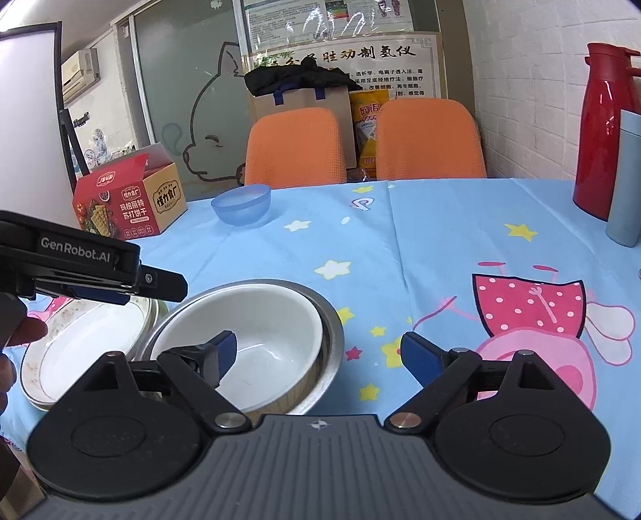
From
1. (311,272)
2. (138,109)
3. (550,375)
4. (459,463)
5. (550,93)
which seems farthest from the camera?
(138,109)

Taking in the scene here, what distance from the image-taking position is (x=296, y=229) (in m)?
0.421

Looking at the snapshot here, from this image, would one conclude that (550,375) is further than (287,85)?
No

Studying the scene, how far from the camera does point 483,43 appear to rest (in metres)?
0.835

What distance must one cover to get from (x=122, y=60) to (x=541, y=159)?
7.326 feet

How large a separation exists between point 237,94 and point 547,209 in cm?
149.3

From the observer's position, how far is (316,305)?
17.6 centimetres

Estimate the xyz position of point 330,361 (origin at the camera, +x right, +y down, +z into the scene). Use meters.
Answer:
(0.005, 0.049, 0.140)

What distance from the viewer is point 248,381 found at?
19.4 cm

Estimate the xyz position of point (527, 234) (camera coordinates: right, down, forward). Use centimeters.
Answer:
(26.6, -3.5, 31.7)

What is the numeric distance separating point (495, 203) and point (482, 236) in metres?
0.124

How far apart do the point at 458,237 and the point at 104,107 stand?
2260 millimetres

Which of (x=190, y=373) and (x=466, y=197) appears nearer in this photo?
(x=190, y=373)

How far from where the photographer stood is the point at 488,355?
0.187m

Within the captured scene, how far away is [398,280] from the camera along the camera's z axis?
283mm

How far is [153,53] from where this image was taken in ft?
4.097

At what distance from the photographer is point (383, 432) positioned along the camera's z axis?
0.053 m

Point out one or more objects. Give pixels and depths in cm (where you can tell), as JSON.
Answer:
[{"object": "steel bowl", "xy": [333, 320]}, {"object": "white bowl", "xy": [265, 320], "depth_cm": 20.4}, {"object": "blue plastic bowl", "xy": [241, 205], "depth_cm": 42.2}]
